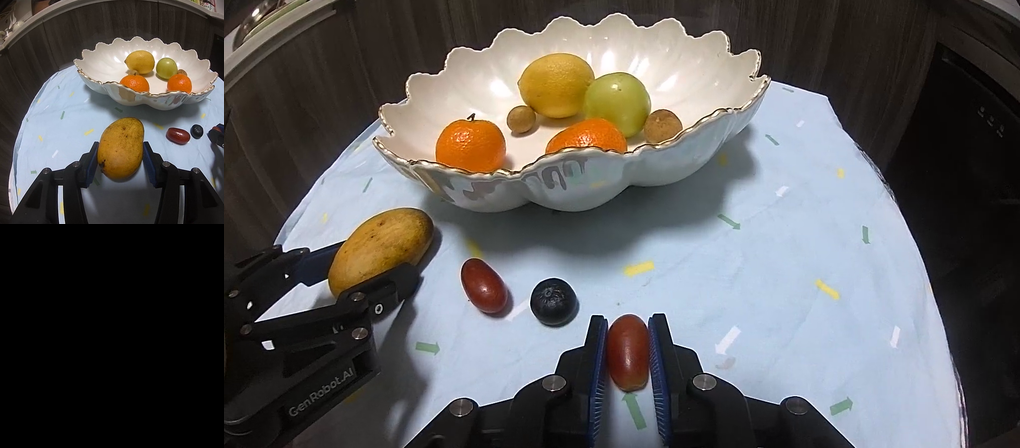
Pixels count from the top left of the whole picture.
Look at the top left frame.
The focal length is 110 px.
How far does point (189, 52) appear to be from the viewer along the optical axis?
18.9 cm

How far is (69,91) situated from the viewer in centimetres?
22.3

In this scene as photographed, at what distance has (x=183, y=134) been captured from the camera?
0.109m

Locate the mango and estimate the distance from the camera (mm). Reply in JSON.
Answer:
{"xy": [121, 148], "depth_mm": 92}

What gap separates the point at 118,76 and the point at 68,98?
0.119m

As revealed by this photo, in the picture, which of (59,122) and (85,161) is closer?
(85,161)

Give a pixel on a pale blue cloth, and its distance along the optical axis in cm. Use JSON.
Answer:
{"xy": [57, 124], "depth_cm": 16.5}

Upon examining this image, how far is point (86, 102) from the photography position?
7.52 inches

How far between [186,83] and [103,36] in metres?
0.487

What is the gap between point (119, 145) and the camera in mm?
94

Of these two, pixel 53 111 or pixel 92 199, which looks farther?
pixel 53 111

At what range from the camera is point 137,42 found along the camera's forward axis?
10.61 inches

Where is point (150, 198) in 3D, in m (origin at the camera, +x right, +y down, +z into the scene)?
(0.039, 0.092, 0.080)

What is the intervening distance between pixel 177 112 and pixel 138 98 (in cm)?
8.6

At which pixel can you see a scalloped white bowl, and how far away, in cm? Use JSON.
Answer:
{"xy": [105, 57], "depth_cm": 25.5}

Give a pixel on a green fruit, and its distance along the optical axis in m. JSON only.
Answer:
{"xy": [166, 68], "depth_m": 0.178}

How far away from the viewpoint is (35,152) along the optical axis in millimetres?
132

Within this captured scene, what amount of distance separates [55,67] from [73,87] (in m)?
0.457

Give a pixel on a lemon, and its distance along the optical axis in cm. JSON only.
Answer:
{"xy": [140, 61], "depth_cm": 18.9}

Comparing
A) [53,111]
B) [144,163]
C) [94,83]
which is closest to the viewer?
[144,163]

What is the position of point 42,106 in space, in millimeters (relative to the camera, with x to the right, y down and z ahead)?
(-158, -14, 204)

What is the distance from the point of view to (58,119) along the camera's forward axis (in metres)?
0.172
